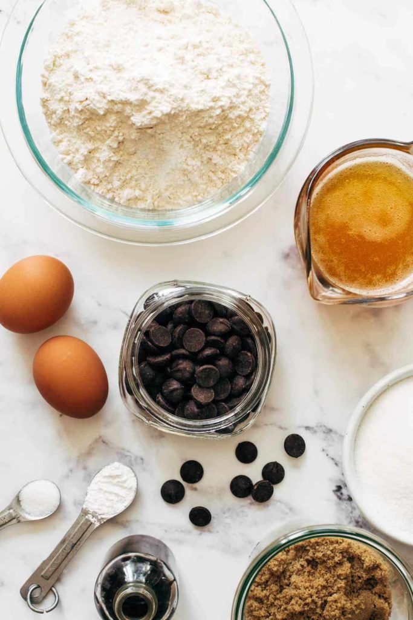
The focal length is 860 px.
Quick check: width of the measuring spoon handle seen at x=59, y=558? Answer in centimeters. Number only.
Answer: 1.3
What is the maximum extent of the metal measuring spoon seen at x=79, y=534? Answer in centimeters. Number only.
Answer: 11.2
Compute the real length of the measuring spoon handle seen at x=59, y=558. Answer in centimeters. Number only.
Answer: 7.0
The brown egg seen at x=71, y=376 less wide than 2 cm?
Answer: no
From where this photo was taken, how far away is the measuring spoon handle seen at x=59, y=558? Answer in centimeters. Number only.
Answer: 57.2
